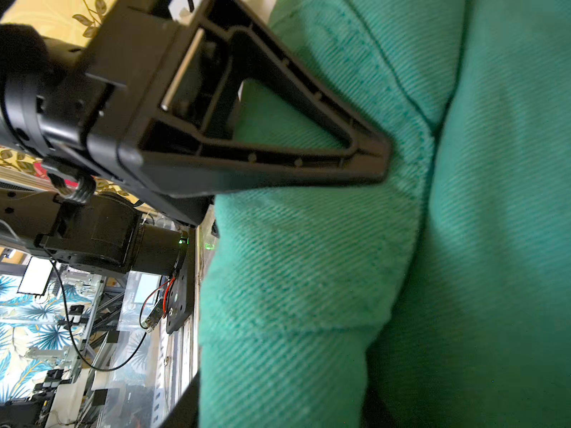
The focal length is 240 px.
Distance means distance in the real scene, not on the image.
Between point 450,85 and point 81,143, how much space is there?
0.118 metres

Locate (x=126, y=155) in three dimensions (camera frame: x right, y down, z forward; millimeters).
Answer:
(-50, -17, 72)

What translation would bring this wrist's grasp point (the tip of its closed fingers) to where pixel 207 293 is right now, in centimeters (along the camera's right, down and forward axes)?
(-1.7, -3.0, -2.8)

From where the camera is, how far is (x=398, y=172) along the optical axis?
0.081m

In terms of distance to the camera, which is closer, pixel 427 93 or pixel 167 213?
pixel 427 93

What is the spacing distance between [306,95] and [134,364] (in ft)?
1.613

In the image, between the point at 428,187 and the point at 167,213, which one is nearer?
the point at 428,187

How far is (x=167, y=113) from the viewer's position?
0.075 m

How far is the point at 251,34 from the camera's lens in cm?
8.4

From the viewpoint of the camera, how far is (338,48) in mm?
88

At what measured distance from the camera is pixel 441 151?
76 mm

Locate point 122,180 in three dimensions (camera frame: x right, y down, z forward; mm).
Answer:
(-60, -11, 85)

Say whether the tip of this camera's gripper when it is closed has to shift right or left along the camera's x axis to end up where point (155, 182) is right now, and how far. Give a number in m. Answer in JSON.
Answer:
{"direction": "left", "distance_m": 0.040}

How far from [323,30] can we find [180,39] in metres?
0.051

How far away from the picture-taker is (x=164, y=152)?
0.078 m

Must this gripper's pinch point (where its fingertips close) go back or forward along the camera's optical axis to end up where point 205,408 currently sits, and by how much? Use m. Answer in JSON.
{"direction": "back", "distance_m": 0.039}

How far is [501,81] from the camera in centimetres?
7.0

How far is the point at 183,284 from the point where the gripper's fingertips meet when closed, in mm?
239

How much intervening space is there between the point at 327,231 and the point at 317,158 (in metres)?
0.024

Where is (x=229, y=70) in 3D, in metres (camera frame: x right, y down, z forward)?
(-0.021, -0.050, 0.088)

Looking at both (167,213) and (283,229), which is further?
(167,213)

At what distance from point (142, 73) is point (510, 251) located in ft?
0.377

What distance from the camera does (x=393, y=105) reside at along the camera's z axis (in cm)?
8.2

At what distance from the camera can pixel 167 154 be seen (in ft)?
0.250
